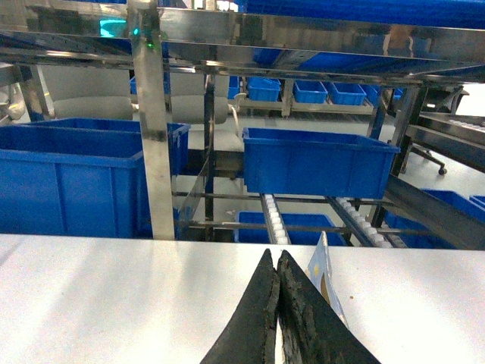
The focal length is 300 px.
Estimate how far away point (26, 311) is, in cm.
38.7
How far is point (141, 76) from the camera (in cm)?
39.4
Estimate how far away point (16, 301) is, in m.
0.40
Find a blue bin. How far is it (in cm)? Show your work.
Location: (298, 162)
Edges: (244, 159), (389, 166)
Size in pixels = sqrt((389 - 244)^2 + (166 - 159)^2) = 145 px
Real size: about 44.4 cm
Distance from the camera = focal length * real size / size in pixels = 300 * 44.4 / 145 = 91.9 cm
